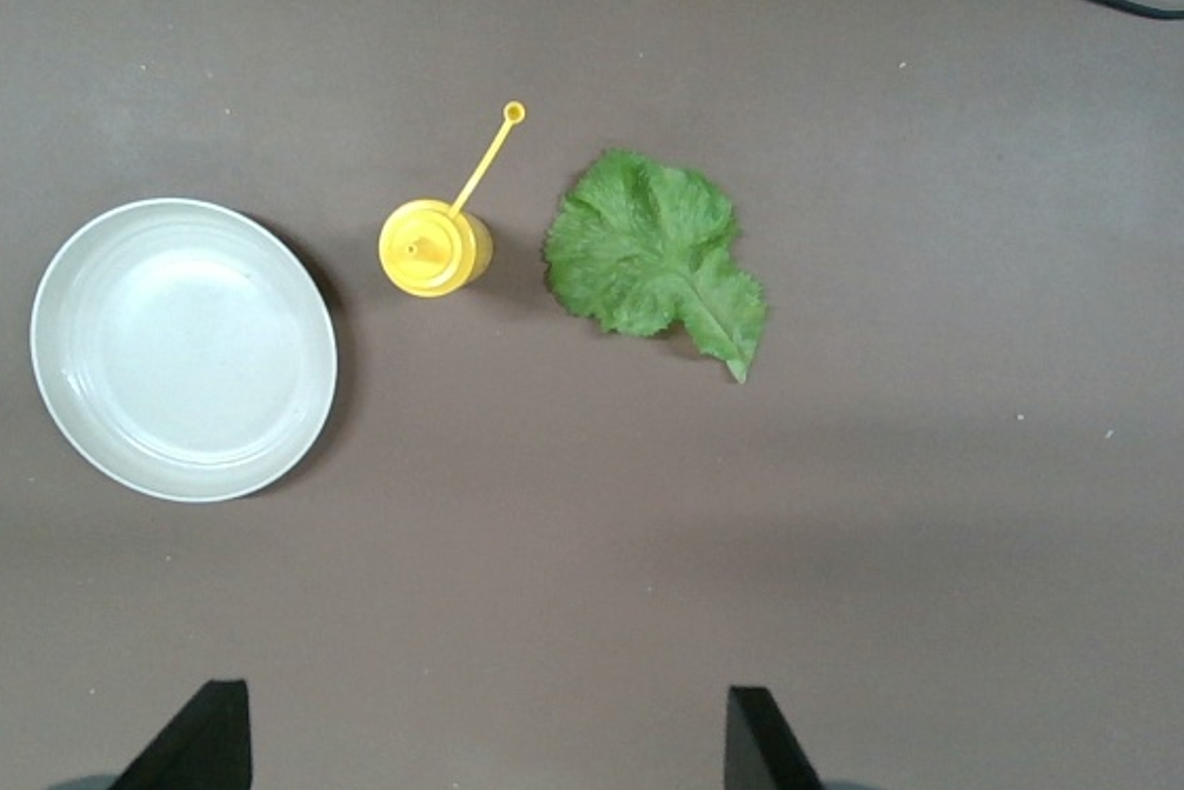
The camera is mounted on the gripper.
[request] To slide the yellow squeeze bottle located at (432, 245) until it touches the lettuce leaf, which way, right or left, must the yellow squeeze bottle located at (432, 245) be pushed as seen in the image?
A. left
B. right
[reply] B.
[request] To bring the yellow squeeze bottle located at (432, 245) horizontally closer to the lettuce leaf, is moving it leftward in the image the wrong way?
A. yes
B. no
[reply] A.
